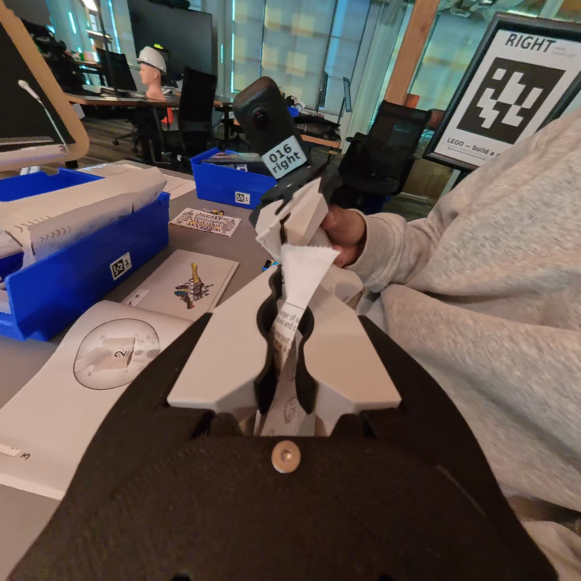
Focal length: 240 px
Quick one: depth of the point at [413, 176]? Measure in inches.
Approx. 161.4 in.
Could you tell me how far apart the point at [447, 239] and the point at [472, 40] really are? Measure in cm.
Approx. 732.9 cm.
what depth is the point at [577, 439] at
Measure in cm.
Approx. 15.6 cm.
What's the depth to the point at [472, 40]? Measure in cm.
Approx. 472.9 cm.
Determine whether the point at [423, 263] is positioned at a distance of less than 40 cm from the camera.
Yes.
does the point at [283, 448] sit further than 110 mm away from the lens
No.
